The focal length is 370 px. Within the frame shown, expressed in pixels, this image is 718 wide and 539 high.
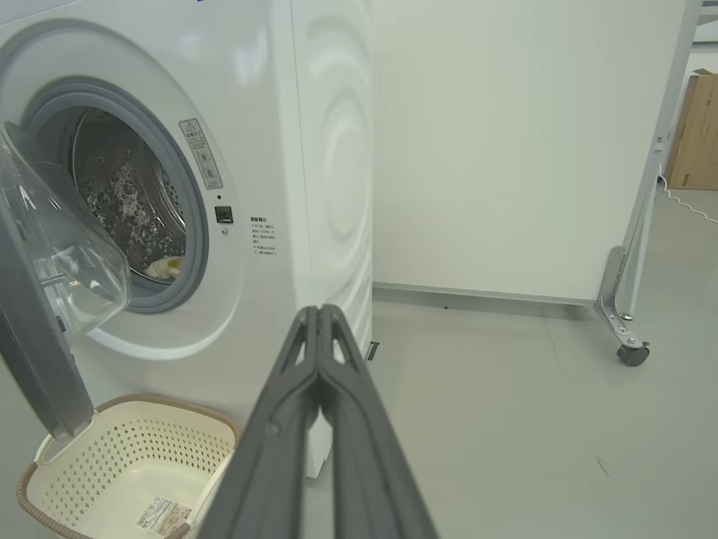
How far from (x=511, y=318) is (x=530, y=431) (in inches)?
16.95

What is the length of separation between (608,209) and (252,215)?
934 mm

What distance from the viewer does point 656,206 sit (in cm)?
220.0

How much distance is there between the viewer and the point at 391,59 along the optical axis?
90.8 cm

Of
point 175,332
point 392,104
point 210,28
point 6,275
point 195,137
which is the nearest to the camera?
point 6,275

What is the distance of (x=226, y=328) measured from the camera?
1.656 ft

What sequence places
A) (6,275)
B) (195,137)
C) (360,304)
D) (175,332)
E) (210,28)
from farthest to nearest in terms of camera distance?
(360,304) → (175,332) → (195,137) → (210,28) → (6,275)

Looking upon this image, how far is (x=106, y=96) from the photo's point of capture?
0.411m

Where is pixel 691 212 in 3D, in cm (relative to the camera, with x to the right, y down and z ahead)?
(176.1, -30.4, 207.2)

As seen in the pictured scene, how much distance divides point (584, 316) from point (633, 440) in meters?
0.465

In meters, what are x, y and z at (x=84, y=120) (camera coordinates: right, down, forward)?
(-0.429, -0.235, 0.536)

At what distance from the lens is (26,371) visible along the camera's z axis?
0.265 metres

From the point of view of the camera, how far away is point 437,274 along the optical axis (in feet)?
3.671

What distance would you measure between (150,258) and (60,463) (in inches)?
13.96

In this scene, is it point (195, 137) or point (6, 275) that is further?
point (195, 137)

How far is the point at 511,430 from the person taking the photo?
746mm

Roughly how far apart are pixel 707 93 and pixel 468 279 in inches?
94.66

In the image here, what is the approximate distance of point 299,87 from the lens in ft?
1.282

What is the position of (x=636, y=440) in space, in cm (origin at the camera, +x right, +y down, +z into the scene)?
(52.2, 32.2, 73.0)

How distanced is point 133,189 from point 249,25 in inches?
17.93

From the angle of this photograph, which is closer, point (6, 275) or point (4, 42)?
point (6, 275)

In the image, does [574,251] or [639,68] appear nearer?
[639,68]

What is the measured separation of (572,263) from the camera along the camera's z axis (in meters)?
1.045
